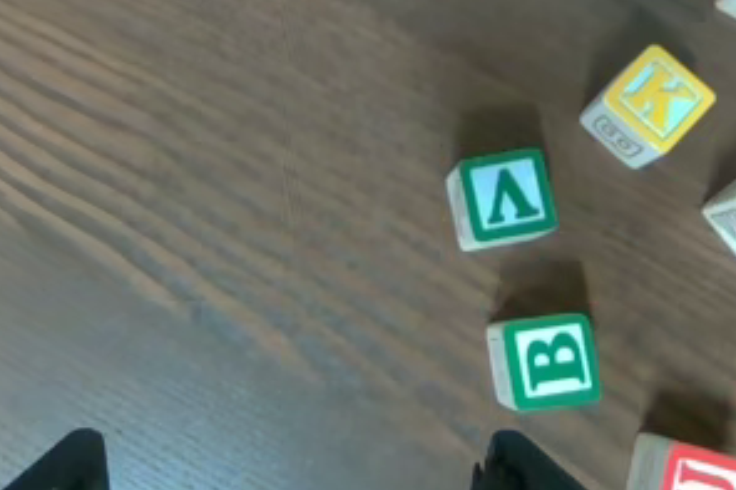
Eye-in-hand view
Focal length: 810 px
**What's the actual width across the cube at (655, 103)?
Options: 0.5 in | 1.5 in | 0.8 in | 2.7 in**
1.5 in

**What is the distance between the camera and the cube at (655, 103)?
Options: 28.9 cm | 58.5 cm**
28.9 cm

